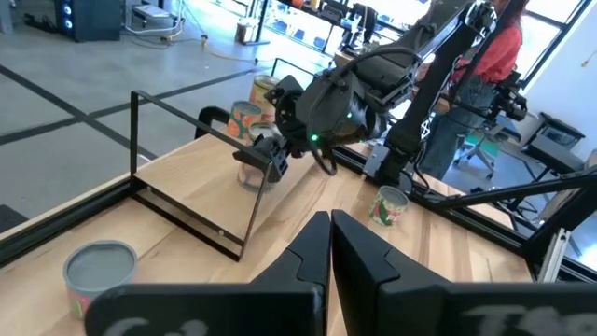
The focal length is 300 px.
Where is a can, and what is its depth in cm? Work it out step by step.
Pixel: (245, 113)
Opposite edges: (230, 116), (254, 123)
Size in pixels = sqrt((254 - 230)^2 + (123 - 116)^2) = 25 px
Real size: about 4.9 cm
Depth = focal length * real size / size in pixels = 300 * 4.9 / 25 = 58.8 cm
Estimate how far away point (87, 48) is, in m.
2.798
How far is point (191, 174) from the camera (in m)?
0.491
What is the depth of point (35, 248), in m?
0.360
